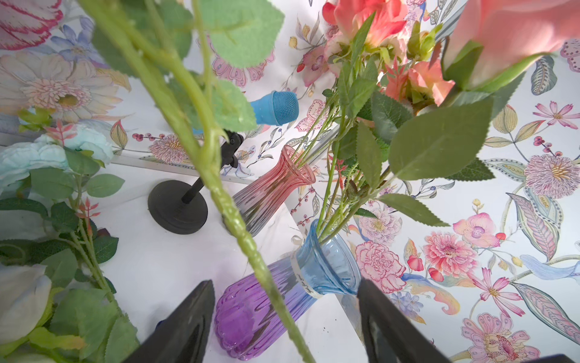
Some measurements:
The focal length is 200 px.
**Find the depth of the blue microphone seen at (275, 107). Use centimeters. Round it.**
~29 cm

**How far sideways must you move the gripper to be aligned with the blue microphone seen at (275, 107)? Use centimeters. Round it.**
Left: 2 cm

**Is the pink vase seen at (260, 198) on the left or right of the gripper as seen in the photo?**
Left

**Up or down, and how much, to bring the fingers in line with the blue microphone seen at (275, 107) in the wrist camera picture? Use centimeters. Round it.**
Up: 4 cm

**How much does the wrist need to advance for the fingertips to be even with the pink vase seen at (260, 198)? Use centimeters. Round it.**
~31 cm

